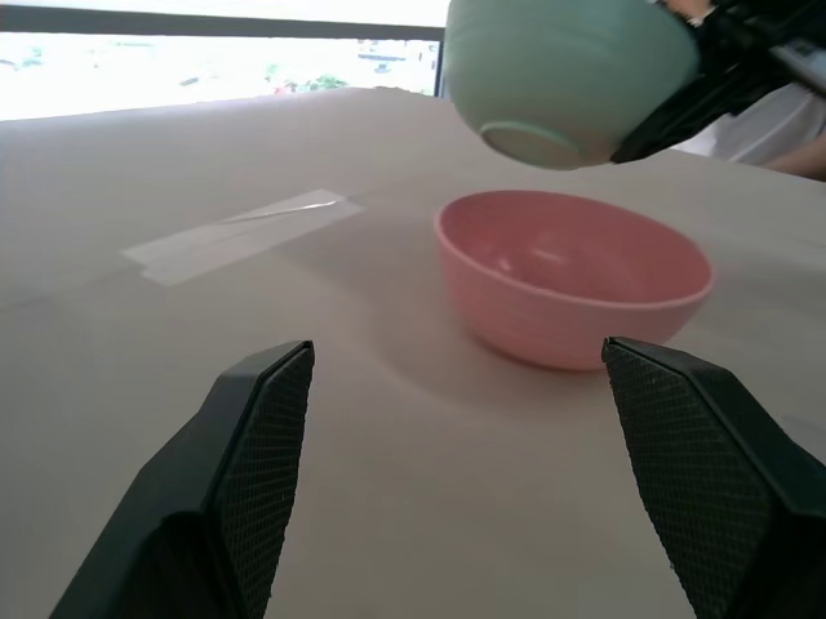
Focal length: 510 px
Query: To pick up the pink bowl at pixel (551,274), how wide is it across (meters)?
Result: 0.110 m
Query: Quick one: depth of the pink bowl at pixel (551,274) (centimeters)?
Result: 30.5 cm
